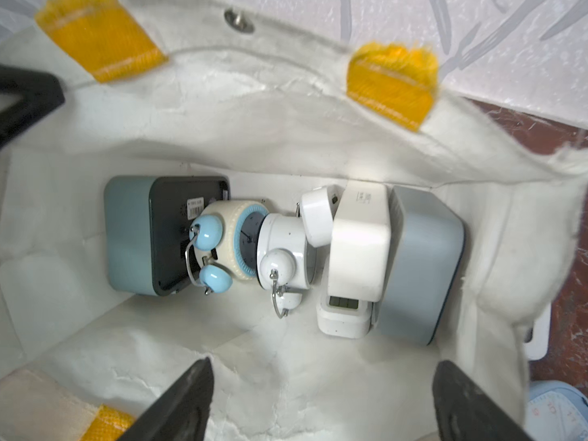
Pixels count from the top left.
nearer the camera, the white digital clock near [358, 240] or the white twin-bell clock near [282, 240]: The white digital clock.
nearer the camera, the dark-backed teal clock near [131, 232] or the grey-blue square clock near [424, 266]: The grey-blue square clock.
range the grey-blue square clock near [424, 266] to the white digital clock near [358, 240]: 5.1 centimetres.
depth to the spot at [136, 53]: 14.6 centimetres.
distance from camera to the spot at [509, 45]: 40.7 centimetres.
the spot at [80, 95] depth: 16.5 centimetres.
